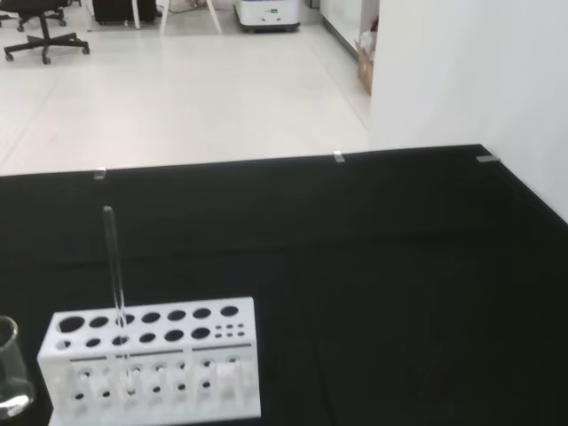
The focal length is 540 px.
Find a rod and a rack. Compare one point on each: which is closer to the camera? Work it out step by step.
Rod: pixel (115, 274), depth ≈ 55.8 cm
Rack: pixel (152, 358), depth ≈ 62.5 cm
Compare the depths: 55.8 < 62.5
Answer: rod
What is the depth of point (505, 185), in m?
1.072
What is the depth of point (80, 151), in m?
2.937
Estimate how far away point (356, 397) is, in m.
0.634
